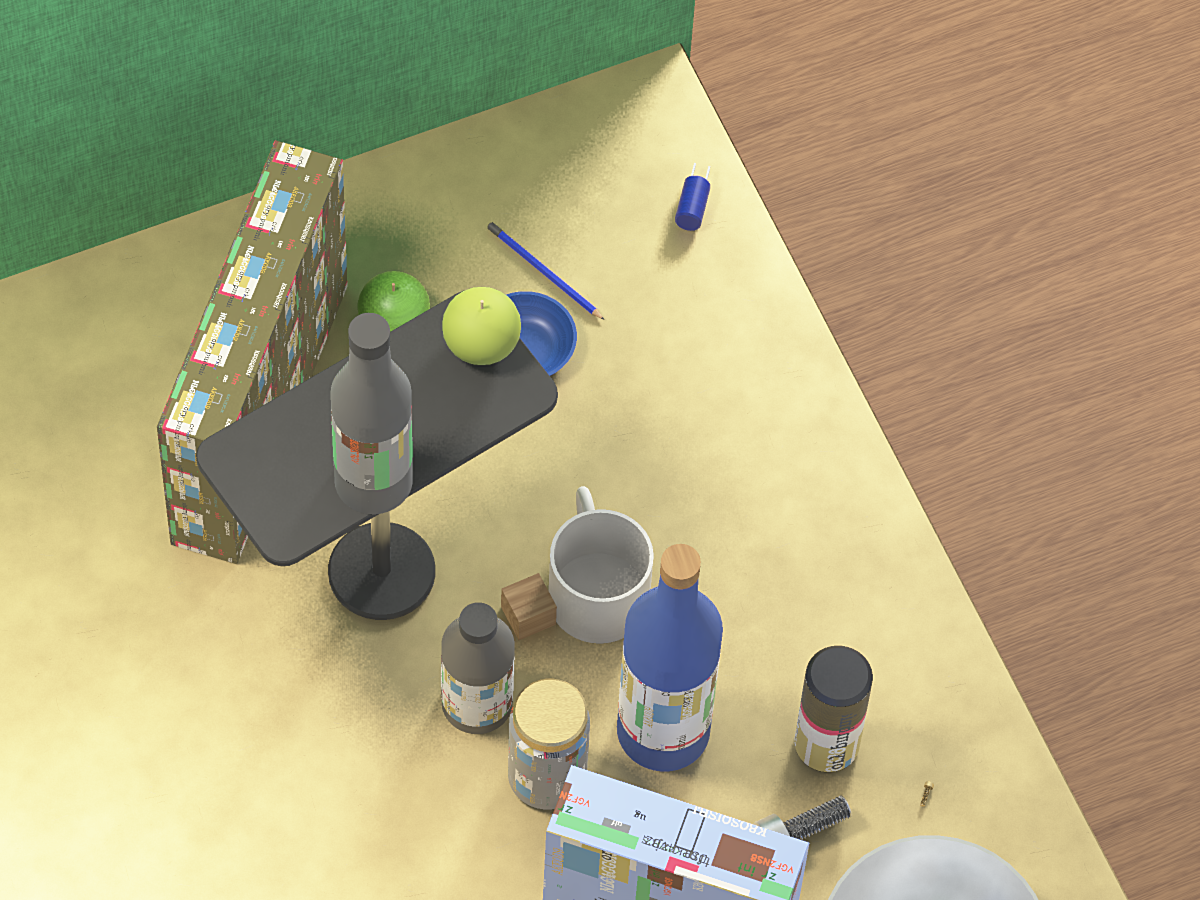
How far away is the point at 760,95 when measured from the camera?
16.571 ft

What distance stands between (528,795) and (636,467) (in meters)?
0.324

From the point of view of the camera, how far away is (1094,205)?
4996mm

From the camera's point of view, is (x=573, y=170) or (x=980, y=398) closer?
(x=573, y=170)

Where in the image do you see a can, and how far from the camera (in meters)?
(833, 708), 3.525 meters

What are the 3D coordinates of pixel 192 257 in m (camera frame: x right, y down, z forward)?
(-0.348, -0.164, 3.845)

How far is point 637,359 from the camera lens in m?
3.811

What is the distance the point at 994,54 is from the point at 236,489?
1851 mm

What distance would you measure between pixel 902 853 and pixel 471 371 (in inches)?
20.16

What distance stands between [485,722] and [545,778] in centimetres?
9.5

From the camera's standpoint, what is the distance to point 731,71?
5065 millimetres

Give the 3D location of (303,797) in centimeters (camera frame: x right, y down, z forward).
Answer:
(-23.8, 27.9, 361.2)

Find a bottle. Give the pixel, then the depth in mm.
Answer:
(669, 667), 3465 mm

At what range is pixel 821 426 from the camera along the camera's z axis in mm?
3786

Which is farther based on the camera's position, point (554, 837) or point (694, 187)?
point (694, 187)

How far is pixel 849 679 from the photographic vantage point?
3.528 m

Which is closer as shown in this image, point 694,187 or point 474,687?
point 474,687

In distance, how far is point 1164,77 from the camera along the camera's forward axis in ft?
16.663

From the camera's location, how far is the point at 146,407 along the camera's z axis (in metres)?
3.775
